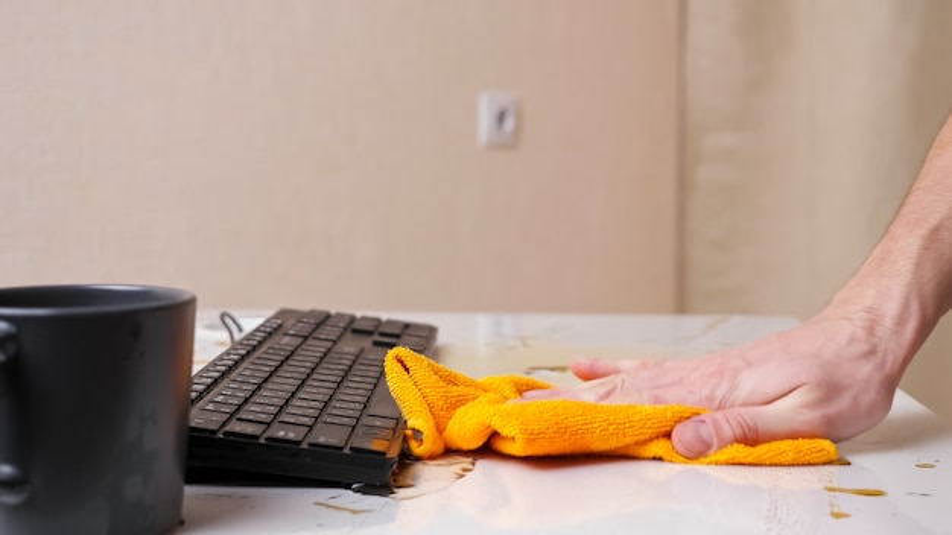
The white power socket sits 2.47 m from the camera.
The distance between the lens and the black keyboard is 0.88 m.
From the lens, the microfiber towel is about 0.86 m away.
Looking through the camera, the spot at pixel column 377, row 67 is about 2.39 m away.
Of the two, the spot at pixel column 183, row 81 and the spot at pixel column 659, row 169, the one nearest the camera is the spot at pixel column 183, row 81.
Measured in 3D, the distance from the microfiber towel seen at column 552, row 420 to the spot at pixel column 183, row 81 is 1.53 m.
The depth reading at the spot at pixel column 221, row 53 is 2.29 m.
